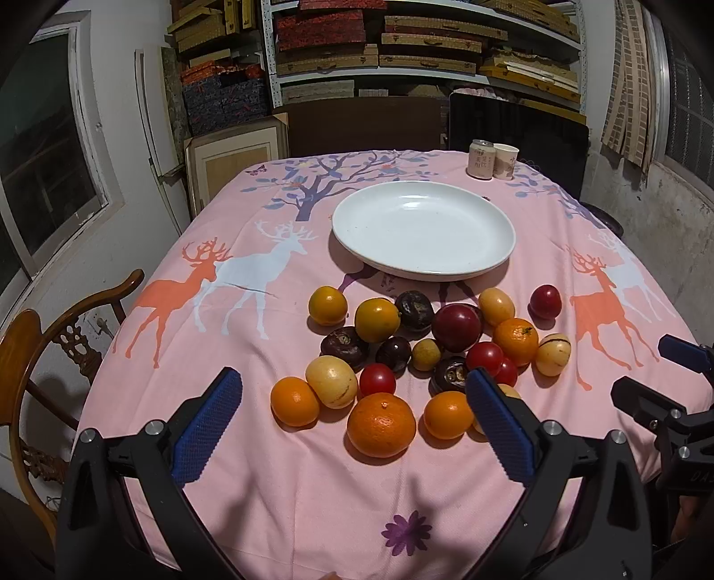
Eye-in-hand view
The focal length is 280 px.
The large orange at (x=382, y=424) appears at a camera distance of 159 millimeters.
Of the white plate at (x=424, y=230) and the small red fruits at (x=377, y=379), the lower depth value goes to the small red fruits.
The distance between the lens and the point at (x=570, y=170) is 1206 millimeters.
Measured from the camera, the point at (x=302, y=236) is 403 millimeters away.
